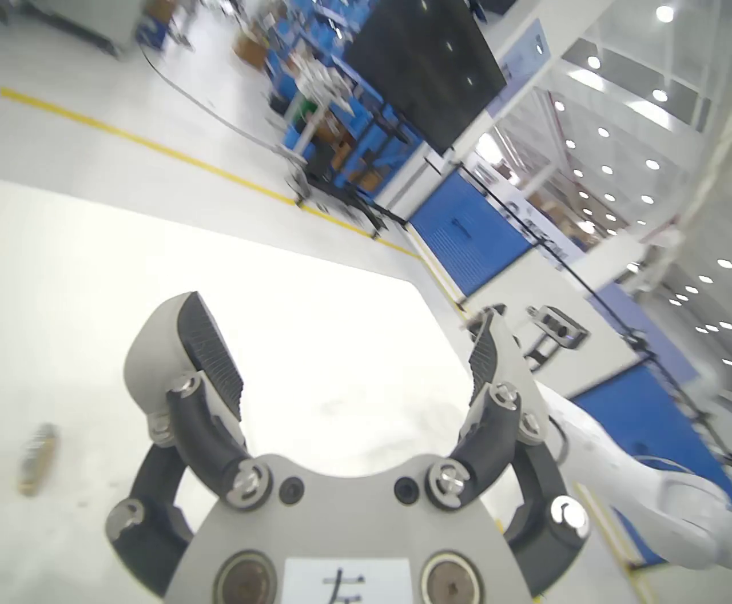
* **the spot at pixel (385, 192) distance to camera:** 3.20 m
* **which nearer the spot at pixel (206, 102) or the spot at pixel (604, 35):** the spot at pixel (206, 102)
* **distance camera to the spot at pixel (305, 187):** 2.32 m
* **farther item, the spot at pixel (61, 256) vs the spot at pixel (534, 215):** the spot at pixel (534, 215)
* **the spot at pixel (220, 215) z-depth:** 1.58 m
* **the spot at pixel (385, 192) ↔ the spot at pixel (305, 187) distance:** 1.22 m
